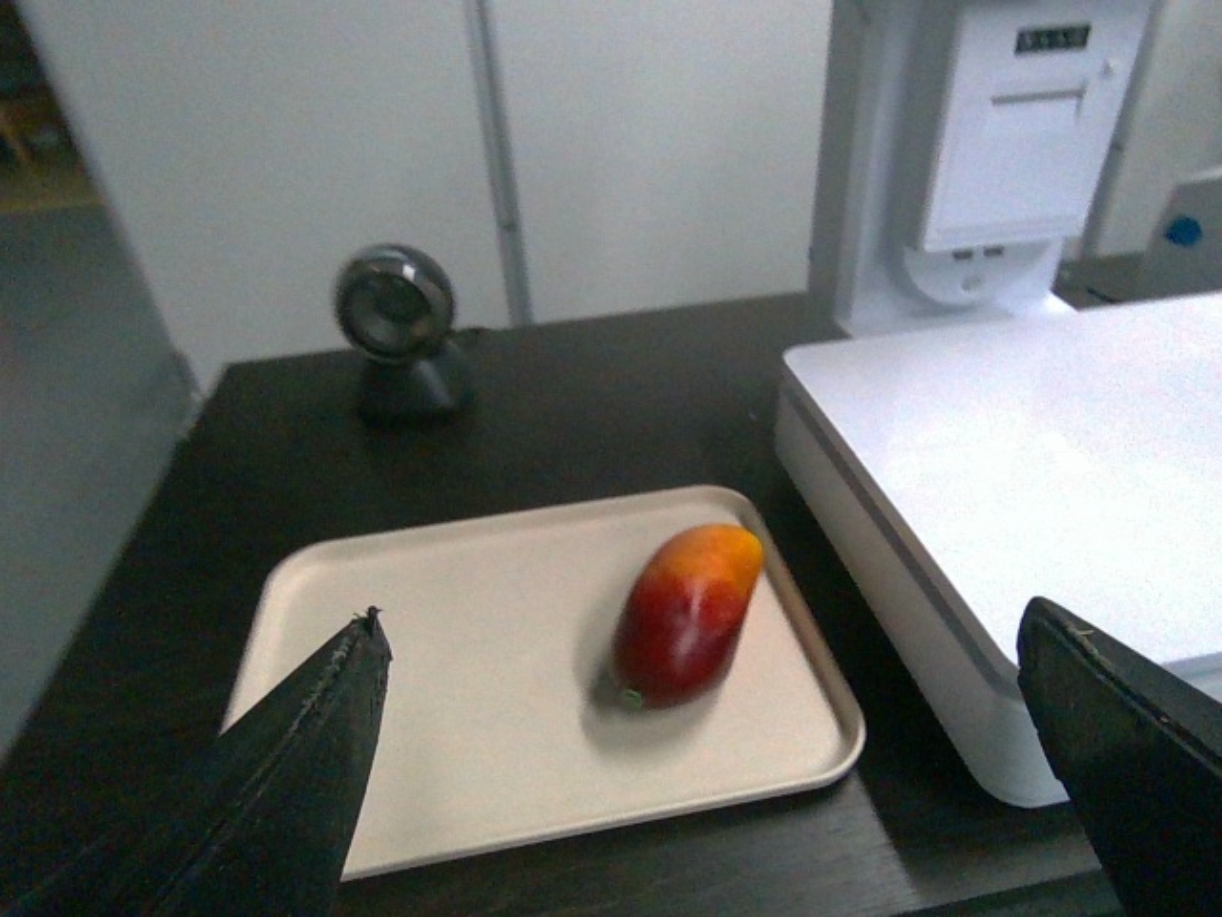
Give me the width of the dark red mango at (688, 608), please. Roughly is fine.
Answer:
Approximately 6 cm.
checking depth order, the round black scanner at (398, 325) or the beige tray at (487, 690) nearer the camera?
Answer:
The beige tray is closer.
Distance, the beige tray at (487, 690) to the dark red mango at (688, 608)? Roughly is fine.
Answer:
That's roughly 12 cm.
